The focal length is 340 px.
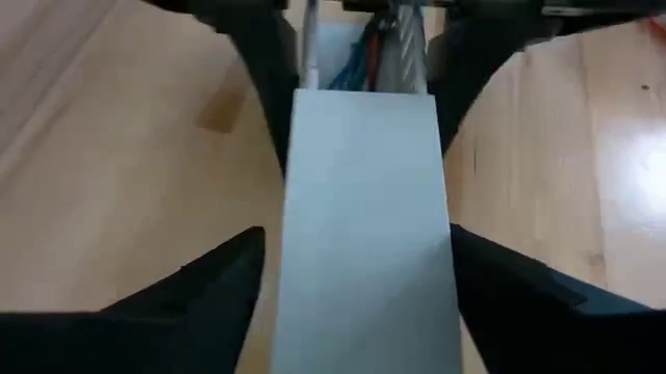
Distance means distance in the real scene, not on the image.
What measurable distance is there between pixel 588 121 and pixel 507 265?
0.148 metres

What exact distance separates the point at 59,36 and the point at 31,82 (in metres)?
0.032

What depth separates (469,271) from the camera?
3.54 inches

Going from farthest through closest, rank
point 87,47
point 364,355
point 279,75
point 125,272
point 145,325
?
point 87,47 > point 125,272 > point 279,75 > point 364,355 > point 145,325

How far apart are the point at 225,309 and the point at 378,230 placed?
4.3 cm

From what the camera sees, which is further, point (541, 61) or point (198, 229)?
point (541, 61)

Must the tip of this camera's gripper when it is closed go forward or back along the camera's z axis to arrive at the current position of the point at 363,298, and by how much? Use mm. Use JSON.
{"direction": "back", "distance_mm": 24}

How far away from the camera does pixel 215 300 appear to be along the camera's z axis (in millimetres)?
69

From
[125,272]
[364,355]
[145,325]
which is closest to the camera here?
[145,325]

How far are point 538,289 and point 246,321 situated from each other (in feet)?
0.227

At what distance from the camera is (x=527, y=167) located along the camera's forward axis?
166 millimetres

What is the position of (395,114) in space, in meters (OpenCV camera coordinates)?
(0.020, -0.023, 0.106)

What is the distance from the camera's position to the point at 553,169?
6.52 inches

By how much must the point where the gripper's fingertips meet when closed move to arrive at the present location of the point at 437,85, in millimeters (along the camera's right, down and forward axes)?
(28, -56, 13)

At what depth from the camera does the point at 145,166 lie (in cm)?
16.0

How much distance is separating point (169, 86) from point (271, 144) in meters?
0.065

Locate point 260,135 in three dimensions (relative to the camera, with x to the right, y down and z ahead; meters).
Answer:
(-0.035, -0.026, 0.167)

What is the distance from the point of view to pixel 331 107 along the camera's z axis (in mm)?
105

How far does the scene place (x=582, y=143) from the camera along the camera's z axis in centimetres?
17.2

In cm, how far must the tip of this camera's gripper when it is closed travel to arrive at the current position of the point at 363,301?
2.6

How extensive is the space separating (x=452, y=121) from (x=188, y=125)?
0.124 m

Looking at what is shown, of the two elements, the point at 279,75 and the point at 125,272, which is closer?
the point at 279,75

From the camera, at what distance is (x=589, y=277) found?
147 millimetres

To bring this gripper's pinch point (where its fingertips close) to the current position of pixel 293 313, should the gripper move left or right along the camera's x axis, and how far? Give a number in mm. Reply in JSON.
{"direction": "left", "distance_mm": 20}

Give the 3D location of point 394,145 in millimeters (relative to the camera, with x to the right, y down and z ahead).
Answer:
(19, -13, 102)

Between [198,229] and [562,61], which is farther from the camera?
[562,61]

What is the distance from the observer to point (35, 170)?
0.517 feet
